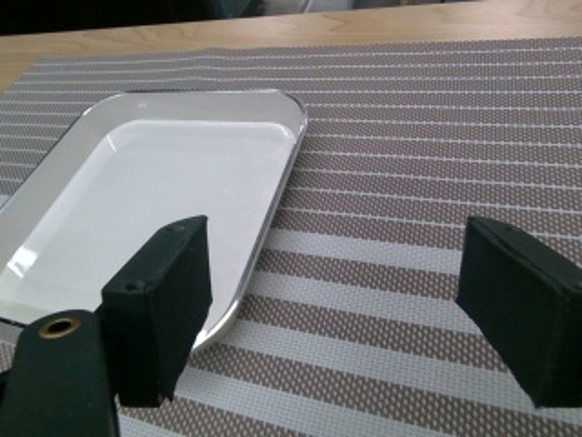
Figure out whether point (573, 82) or point (395, 228) is nearer the camera. Reply in plain English.
Point (395, 228) sits closer.
Estimate the camera's range to point (315, 354). Round it. Reply in plain English.
It's roughly 15 cm from the lens.
Which lies at the greater depth: point (175, 266) or point (559, 110)? Reply in plain English.
The farther one is point (559, 110).
